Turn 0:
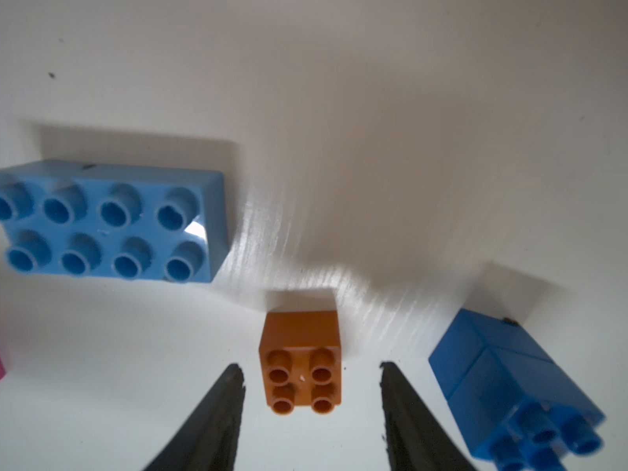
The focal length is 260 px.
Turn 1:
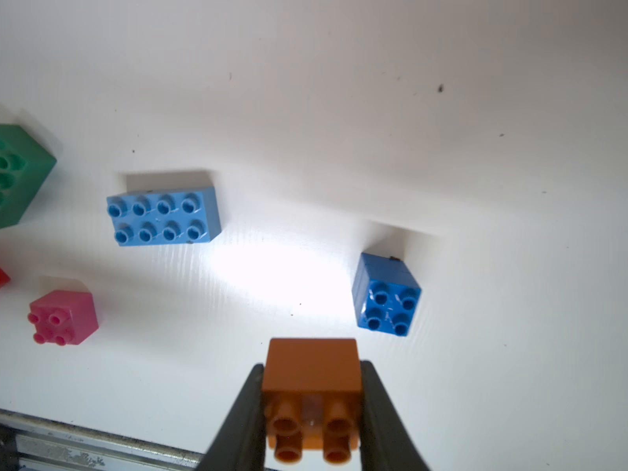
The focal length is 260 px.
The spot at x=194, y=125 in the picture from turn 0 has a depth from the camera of 8.7 cm.
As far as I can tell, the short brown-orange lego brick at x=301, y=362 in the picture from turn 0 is 10.4 cm from the camera.
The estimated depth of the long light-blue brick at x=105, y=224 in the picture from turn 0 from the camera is 7.8 cm.
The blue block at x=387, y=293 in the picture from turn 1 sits 15.3 cm from the camera.
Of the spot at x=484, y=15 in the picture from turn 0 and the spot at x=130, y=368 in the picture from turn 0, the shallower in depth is the spot at x=484, y=15 in the picture from turn 0.
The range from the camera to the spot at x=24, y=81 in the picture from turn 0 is 7.9 cm.
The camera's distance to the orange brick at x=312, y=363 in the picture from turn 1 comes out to 8.3 cm.
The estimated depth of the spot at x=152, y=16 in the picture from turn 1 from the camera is 15.2 cm.
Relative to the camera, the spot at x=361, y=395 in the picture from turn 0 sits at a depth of 13.9 cm.
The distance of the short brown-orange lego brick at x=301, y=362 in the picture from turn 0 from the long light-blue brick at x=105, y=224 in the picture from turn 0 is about 8.1 cm.
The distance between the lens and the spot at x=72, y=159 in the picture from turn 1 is 17.5 cm.
